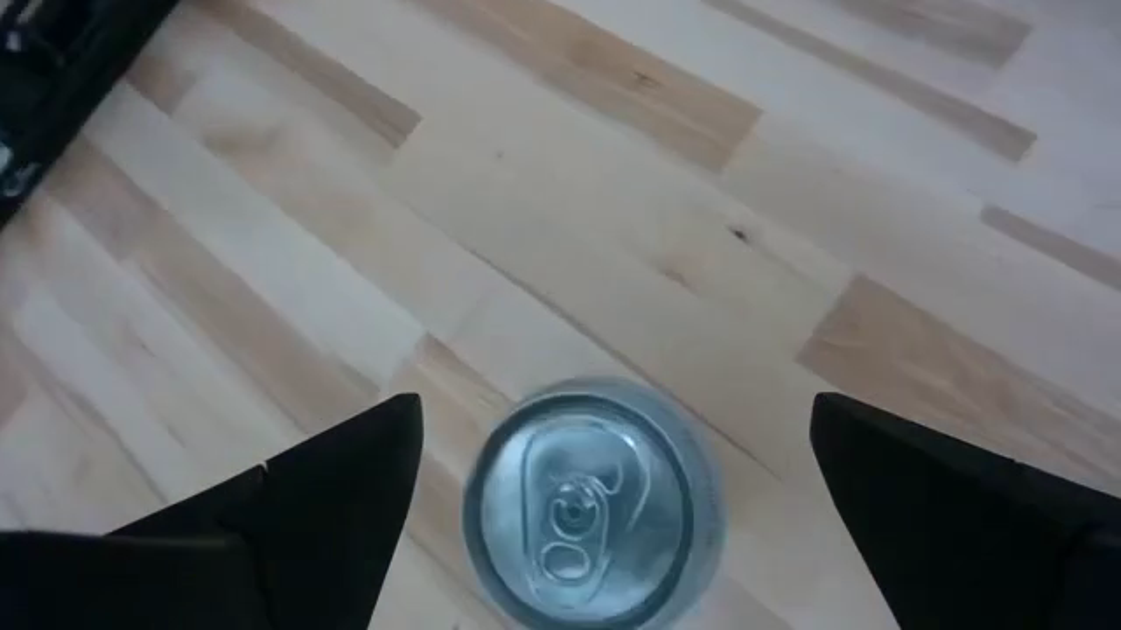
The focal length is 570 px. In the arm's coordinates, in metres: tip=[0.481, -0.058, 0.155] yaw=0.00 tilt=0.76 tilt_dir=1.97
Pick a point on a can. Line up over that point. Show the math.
Can: at (592, 506)
Going straight down, the gripper lands at: (643, 435)
Gap right in the picture ≈ -0.013 m
Gap up in the picture ≈ -0.015 m
Picture right, in the arm's axes = (cos(yaw), sin(yaw)) = (cos(0.00), sin(0.00)) = (1.000, 0.000)
Picture up, in the arm's axes = (-sin(yaw), cos(yaw)) = (0.000, 1.000)
Move = gap right × picture right + gap up × picture up = -0.013 × (1.000, 0.000) + (-0.015) × (0.000, 1.000) = (-0.013, -0.015) m
Goal = tip + move = (0.481, -0.058) + (-0.013, -0.015) = (0.468, -0.073) m
Distance to move = √((-0.013)² + (-0.015)²) = 0.01985 m
Already lined up (within 0.02 m)? 0.01985 < 0.02, so yes
